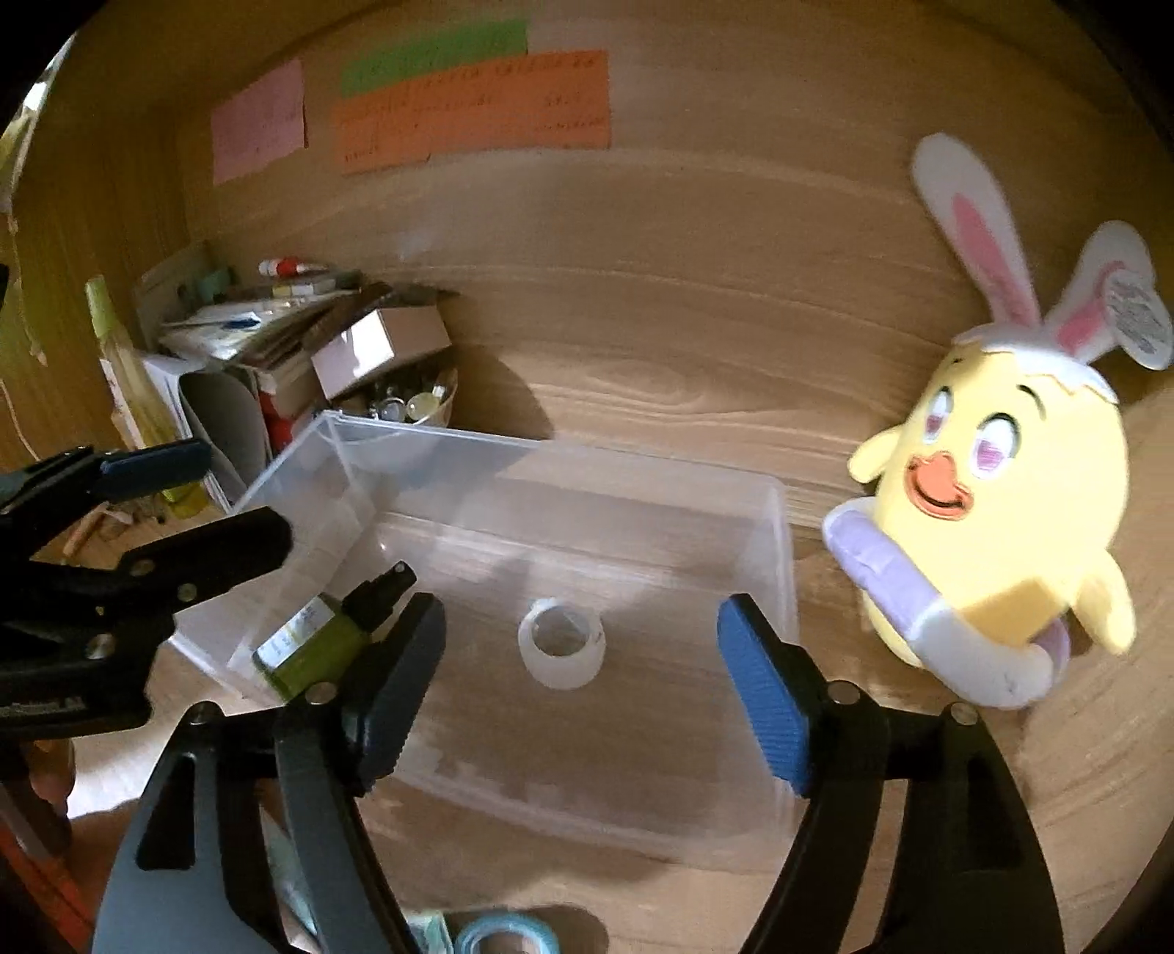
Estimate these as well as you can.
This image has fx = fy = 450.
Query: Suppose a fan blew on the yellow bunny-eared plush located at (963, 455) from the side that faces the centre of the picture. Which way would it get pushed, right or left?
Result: Right
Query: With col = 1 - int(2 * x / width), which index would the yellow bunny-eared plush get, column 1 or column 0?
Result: Column 0
